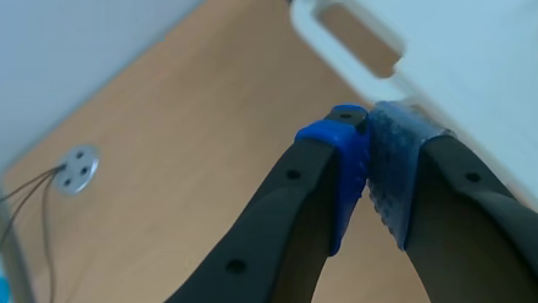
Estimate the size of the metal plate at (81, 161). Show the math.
Actual span ≈ 7.8 cm
Edges: (58, 190), (95, 148)
Span in the image = √((95 - 58)² + (190 - 148)²) = 56 px
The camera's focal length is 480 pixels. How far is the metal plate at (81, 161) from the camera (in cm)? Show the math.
Distance = focal length · actual span / span in the image = 480 · 7.8 / 56 = 66.9 cm
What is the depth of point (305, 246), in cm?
8.8
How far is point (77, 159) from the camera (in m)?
0.687
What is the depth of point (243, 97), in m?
0.640
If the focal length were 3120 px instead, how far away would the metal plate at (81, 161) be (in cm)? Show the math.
Distance = focal length · actual span / span in the image = 3120 · 7.8 / 56 = 434.6 cm
